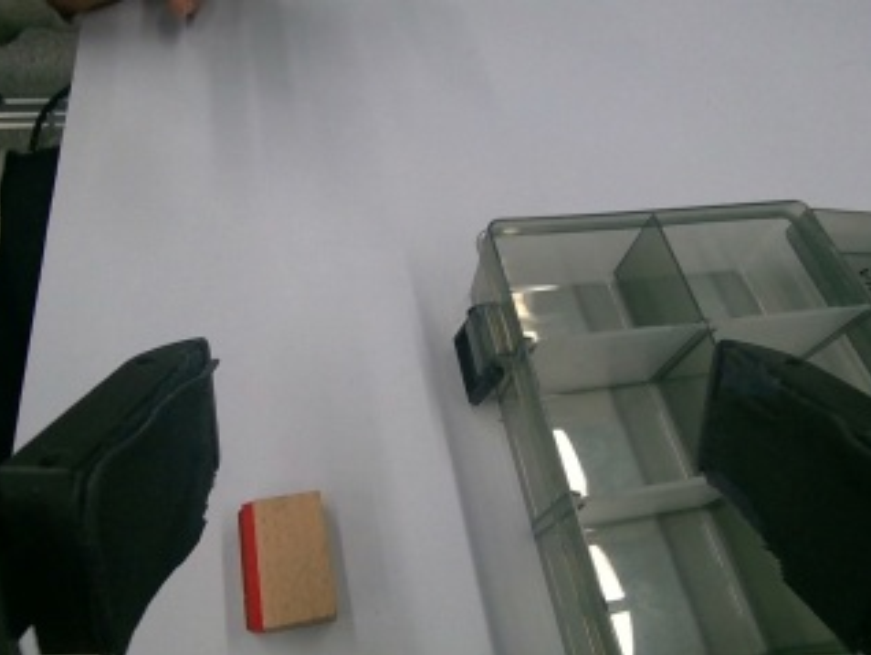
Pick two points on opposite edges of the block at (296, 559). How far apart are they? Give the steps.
True size ≈ 2.5 cm
Edge pixels: (242, 568), (332, 554)
Apparent size = √((332 − 242)² + (568 − 554)²) = 91 px
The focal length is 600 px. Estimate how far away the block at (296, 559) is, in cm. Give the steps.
Depth = focal length × true size ÷ apparent size = 600 × 2.5 ÷ 91 = 16.5 cm
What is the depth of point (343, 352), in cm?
22.2
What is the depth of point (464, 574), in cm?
18.6
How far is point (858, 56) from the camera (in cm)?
36.1
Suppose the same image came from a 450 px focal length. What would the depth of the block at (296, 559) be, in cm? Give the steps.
Depth = focal length × true size ÷ apparent size = 450 × 2.5 ÷ 91 = 12.4 cm
